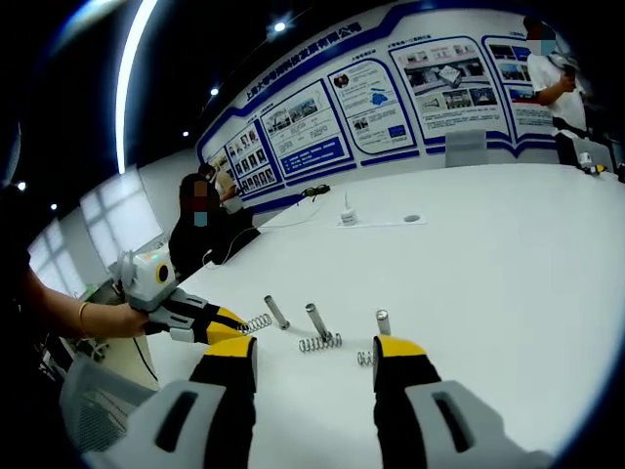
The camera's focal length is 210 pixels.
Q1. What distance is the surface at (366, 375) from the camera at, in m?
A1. Depth: 0.18 metres.

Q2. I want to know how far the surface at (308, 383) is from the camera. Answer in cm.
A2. Roughly 19 centimetres from the viewpoint.

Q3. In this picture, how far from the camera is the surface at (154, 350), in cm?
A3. About 31 centimetres from the camera.

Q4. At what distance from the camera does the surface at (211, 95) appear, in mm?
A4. 2578 millimetres from the camera.

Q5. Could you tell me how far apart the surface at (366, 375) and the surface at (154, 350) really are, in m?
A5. approx 0.45 metres

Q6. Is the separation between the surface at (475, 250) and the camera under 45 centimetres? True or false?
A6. True.

